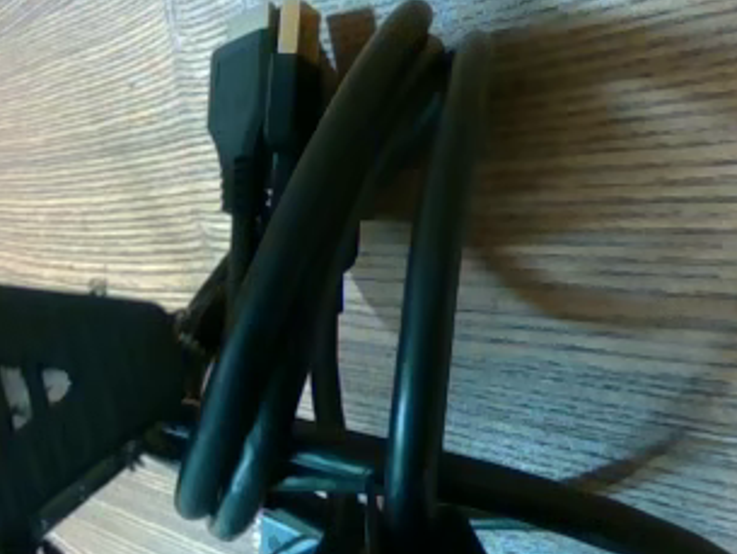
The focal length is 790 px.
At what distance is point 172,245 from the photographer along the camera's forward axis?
0.794ft

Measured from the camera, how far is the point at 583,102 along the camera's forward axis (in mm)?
134

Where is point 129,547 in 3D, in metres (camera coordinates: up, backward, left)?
(-0.107, -0.316, 0.094)

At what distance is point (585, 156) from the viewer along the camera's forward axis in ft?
0.447

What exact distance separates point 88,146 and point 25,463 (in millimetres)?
186

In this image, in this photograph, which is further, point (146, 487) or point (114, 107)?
point (146, 487)

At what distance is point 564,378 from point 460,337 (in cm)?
2.6

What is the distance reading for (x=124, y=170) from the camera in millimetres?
254

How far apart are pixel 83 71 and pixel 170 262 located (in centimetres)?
7.2

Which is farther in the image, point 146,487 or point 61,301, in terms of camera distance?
point 146,487

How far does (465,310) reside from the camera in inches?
6.46

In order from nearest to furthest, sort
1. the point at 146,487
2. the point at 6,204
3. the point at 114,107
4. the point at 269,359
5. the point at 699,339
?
the point at 269,359, the point at 699,339, the point at 114,107, the point at 146,487, the point at 6,204

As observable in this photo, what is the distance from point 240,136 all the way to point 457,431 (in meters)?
0.079

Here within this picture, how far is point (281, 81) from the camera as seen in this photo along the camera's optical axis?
14.7 centimetres

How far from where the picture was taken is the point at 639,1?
123mm

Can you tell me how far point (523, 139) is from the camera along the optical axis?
14.5 cm

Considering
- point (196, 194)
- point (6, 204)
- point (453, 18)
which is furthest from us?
point (6, 204)

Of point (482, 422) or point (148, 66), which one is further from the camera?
point (148, 66)

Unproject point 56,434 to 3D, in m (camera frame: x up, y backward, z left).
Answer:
(-0.021, -0.105, 0.041)

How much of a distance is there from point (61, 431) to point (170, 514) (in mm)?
193

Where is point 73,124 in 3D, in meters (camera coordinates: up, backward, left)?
(0.052, -0.272, 0.101)

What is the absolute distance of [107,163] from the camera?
26.1 cm

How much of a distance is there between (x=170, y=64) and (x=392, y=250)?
0.094m
